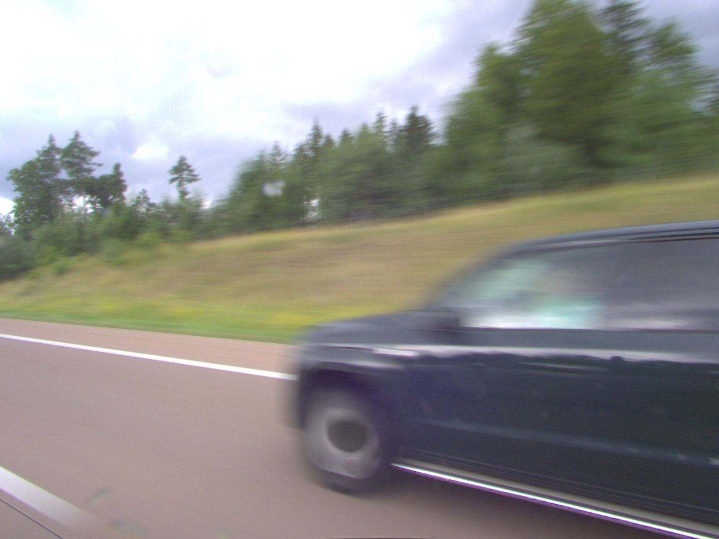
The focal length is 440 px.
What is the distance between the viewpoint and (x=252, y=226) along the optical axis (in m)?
36.1

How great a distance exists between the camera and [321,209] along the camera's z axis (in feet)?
113

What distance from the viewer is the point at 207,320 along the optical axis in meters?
17.1

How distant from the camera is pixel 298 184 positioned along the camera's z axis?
3677 cm

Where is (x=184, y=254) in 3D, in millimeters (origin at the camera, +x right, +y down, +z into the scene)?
(-11190, -907, 28968)

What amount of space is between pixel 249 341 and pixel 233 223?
1109 inches

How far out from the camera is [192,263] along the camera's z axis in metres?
26.6

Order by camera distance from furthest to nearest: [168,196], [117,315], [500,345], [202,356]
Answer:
[168,196], [117,315], [202,356], [500,345]

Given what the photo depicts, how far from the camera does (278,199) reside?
36094mm

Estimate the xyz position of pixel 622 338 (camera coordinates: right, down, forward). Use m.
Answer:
(1.27, 0.32, 2.07)

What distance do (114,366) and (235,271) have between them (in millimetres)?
15300

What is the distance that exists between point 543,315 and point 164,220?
44833mm

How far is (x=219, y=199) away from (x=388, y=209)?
67.5 feet

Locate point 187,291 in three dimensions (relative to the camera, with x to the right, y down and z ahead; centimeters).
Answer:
(-861, 108, 2257)

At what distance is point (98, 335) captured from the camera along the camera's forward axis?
13.2 meters

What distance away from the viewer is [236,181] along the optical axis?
135 ft

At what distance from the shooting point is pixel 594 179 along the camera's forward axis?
2914cm

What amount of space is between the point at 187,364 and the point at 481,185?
21.5 meters

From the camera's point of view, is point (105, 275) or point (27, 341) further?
point (105, 275)

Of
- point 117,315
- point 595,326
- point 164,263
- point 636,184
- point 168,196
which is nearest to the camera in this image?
point 595,326

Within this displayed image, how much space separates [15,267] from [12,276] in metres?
1.05

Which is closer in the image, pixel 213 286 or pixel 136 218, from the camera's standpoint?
pixel 213 286

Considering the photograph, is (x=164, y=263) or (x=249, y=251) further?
(x=164, y=263)
